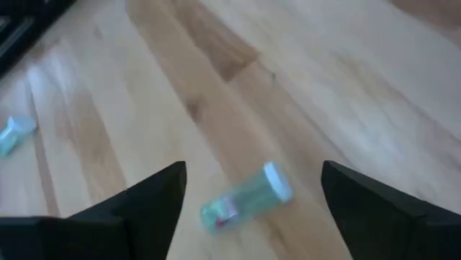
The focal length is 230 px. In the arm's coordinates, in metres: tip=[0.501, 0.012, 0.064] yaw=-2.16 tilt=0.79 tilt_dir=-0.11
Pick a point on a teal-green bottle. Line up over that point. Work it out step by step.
Teal-green bottle: pixel (245, 198)
Spot straight below the gripper: (278, 180)
Offset right in the image ~ -0.026 m
Offset up in the image ~ -0.010 m
Image right, in the arm's axes = (cos(yaw), sin(yaw)) = (cos(-2.16), sin(-2.16)) = (-0.556, -0.831)
Image up, in the arm's axes = (-sin(yaw), cos(yaw)) = (0.831, -0.556)
Move = offset right * image right + offset up * image up = -0.026 * (-0.556, -0.831) + (-0.010) * (0.831, -0.556) = (0.006, 0.027) m
New position = tip + move = (0.501, 0.012) + (0.006, 0.027) = (0.507, 0.039) m
Length of the move = sqrt(0.006**2 + 0.027**2) = 0.028 m
Lined up before moving (within 0.02 m)? 0.028 >= 0.02, so no
